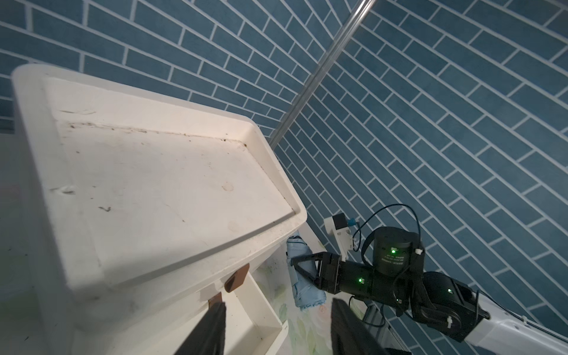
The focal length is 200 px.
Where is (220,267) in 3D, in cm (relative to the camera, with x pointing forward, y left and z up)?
(17.1, 4.9, -6.2)

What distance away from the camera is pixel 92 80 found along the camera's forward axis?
0.181 m

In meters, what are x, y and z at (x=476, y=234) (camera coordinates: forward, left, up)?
(0.536, -0.537, -0.112)

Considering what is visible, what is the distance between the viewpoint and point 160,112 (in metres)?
0.226

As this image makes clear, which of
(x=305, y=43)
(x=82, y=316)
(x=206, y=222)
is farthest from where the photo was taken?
(x=305, y=43)

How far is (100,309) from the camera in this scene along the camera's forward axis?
11.3 centimetres

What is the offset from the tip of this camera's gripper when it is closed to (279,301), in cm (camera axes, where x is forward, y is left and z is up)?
(39.0, -0.4, -20.2)

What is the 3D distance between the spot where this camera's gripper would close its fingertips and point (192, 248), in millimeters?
106

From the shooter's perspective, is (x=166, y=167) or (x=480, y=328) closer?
(x=166, y=167)

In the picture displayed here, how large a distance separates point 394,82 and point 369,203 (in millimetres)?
367

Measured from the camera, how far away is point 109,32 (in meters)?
0.362

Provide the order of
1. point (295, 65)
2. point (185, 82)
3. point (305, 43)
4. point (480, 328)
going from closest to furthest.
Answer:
point (480, 328)
point (185, 82)
point (305, 43)
point (295, 65)

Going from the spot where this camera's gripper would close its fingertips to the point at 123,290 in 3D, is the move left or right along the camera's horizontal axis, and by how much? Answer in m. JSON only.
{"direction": "left", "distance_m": 0.097}

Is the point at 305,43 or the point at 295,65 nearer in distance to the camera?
the point at 305,43

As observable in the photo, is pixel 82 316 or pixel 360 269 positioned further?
pixel 360 269

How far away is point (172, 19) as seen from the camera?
1.306 feet

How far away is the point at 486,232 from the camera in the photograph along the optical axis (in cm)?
52.5

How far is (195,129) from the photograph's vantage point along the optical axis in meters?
0.270

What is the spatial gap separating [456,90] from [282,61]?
1.616ft

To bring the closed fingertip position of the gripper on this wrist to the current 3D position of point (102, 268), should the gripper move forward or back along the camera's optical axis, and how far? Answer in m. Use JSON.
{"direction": "forward", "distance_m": 0.030}

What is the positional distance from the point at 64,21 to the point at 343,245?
1.975 ft

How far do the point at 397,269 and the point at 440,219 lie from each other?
39.6 cm

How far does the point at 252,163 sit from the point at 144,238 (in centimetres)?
19.6

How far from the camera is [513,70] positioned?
0.481 meters

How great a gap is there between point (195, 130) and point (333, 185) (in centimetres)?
59.3

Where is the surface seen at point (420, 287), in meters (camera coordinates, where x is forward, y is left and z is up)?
(0.306, -0.220, -0.139)

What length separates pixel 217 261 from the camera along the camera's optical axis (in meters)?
0.173
